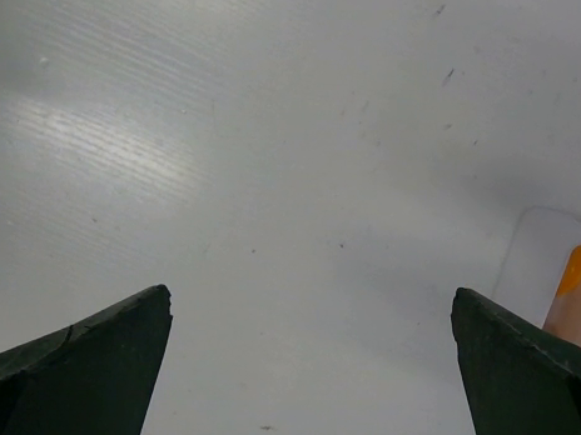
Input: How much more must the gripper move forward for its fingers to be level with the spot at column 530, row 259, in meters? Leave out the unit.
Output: 0.094
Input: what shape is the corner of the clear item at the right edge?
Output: The corner is rounded.
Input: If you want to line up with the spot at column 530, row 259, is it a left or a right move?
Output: right
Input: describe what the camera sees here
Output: Two black gripper fingers reach in over a scuffed pale grey surface, with a partly cut-off clear and orange item at the right edge.
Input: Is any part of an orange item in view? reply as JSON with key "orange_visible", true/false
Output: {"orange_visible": true}
